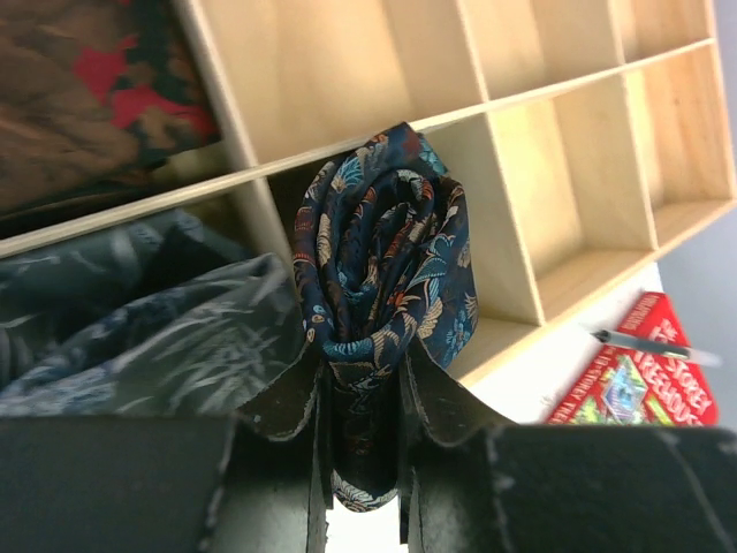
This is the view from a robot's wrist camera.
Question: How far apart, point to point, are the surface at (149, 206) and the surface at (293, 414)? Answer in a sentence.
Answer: The surface at (293, 414) lies at a distance from the surface at (149, 206) of about 8.8 cm.

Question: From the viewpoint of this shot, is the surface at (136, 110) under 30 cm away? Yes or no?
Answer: Yes

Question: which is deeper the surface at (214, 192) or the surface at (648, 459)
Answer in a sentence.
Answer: Of the surface at (214, 192) and the surface at (648, 459), the one farther from the camera is the surface at (214, 192).

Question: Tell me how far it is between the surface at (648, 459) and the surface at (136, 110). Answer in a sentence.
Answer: The vector from the surface at (648, 459) to the surface at (136, 110) has a length of 14.0 cm.

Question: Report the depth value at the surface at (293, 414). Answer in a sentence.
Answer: The range from the camera to the surface at (293, 414) is 7.8 cm.

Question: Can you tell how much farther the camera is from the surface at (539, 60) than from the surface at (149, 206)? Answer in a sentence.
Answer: Behind the surface at (149, 206), at a greater camera distance, sits the surface at (539, 60), by 14.4 cm.

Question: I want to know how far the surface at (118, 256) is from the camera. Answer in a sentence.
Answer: The estimated depth of the surface at (118, 256) from the camera is 14.2 cm.

